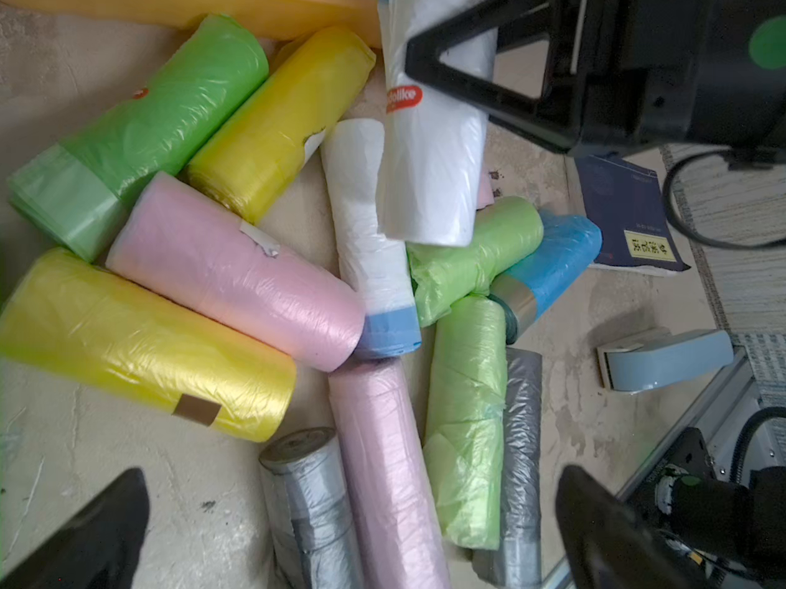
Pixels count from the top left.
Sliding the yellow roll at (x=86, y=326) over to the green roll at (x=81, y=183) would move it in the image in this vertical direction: up.
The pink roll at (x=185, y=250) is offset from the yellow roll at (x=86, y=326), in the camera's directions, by 0.03 meters right, 0.03 meters up and 0.02 meters forward.
